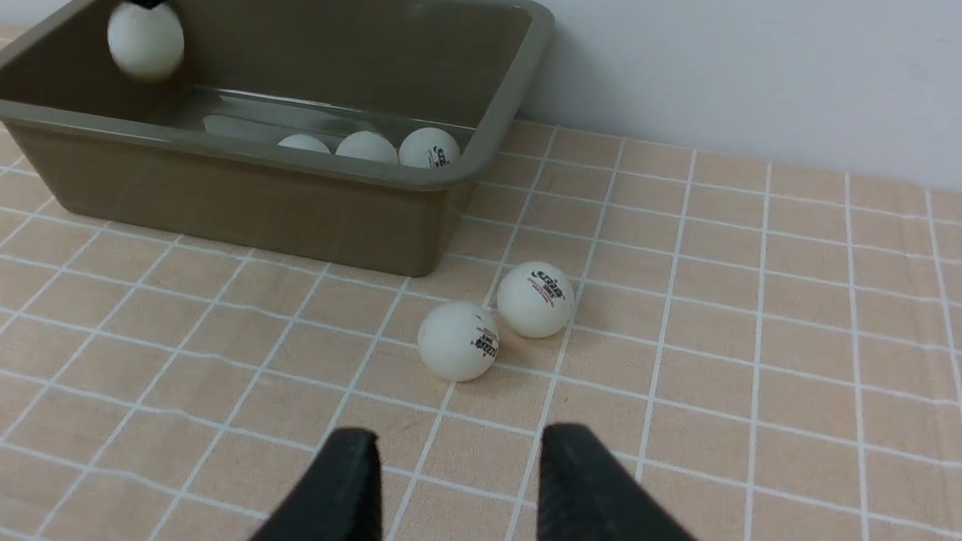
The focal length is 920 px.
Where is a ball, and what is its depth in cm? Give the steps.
Location: (460, 331)
Edge pixels: (417, 341), (498, 341)
Span in the image = 498 - 417 = 81 px
True span: about 4.0 cm
Depth = focal length * true span / span in the image = 920 * 4.0 / 81 = 45.4 cm
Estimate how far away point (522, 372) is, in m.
0.470
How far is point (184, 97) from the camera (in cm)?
69.8
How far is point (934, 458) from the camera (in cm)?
42.6
